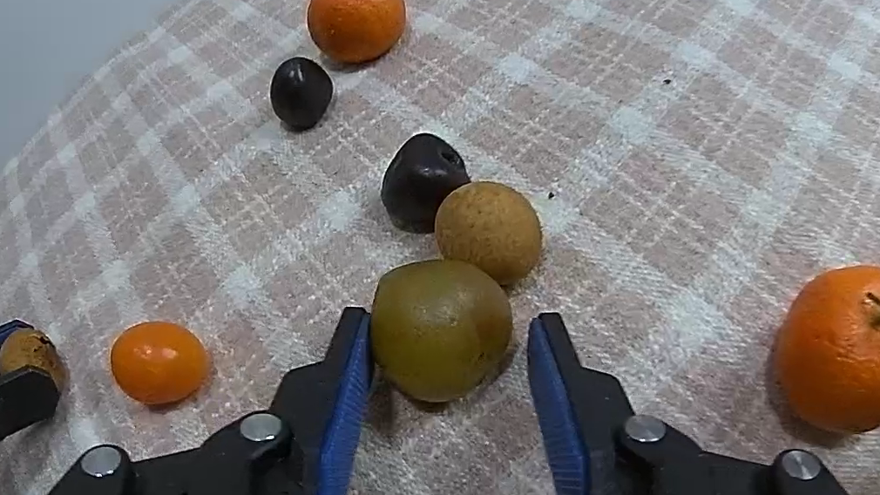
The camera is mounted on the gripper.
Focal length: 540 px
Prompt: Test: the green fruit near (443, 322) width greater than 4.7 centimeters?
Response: No.

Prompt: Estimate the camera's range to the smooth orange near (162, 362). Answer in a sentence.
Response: That's 12.5 centimeters.

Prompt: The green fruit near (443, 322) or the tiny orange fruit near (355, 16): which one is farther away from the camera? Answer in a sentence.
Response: The tiny orange fruit sits farther back.

